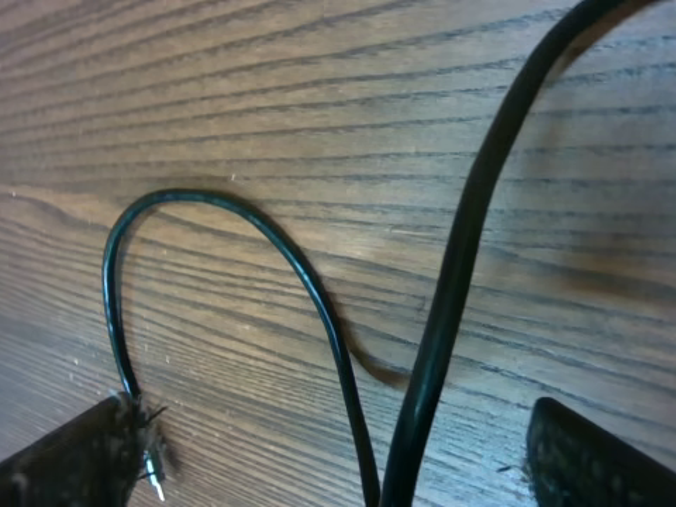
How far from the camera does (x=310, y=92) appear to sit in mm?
146

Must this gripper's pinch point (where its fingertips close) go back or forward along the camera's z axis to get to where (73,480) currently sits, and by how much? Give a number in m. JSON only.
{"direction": "back", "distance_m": 0.027}

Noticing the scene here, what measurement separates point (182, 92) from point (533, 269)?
135 millimetres

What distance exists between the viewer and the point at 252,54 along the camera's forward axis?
0.15 metres

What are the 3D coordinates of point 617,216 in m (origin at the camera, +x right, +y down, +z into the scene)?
(0.071, -0.010, 0.115)

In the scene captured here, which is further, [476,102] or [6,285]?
[6,285]

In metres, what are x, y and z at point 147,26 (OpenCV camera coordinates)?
(-0.071, -0.085, 0.170)

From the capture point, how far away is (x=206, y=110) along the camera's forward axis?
16.5 centimetres

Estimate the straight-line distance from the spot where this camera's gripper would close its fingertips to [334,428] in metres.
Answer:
0.08

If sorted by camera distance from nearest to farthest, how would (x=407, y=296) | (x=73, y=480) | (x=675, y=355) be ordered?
(x=73, y=480) → (x=675, y=355) → (x=407, y=296)

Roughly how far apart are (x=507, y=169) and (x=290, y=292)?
0.273ft

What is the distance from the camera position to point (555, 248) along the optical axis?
123mm

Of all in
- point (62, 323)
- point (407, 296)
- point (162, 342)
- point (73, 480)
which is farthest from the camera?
point (62, 323)

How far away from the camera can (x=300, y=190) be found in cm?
15.4

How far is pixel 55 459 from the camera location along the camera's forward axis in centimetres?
6.6

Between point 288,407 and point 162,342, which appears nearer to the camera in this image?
point 288,407

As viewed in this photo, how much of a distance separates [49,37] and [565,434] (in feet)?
0.77

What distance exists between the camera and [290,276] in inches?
6.39

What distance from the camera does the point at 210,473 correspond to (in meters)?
0.20

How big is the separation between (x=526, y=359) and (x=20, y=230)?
23.9cm

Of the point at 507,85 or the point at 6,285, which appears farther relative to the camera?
the point at 6,285

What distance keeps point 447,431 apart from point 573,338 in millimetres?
50

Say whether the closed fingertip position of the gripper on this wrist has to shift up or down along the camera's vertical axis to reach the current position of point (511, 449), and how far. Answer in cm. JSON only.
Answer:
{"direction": "down", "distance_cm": 2.6}

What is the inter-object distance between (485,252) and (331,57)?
0.248 ft

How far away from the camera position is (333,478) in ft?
0.56

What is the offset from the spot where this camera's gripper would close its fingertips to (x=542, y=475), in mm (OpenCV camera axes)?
(39, 8, -8)

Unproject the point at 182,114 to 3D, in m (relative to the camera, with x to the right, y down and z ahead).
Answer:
(-0.058, -0.052, 0.170)
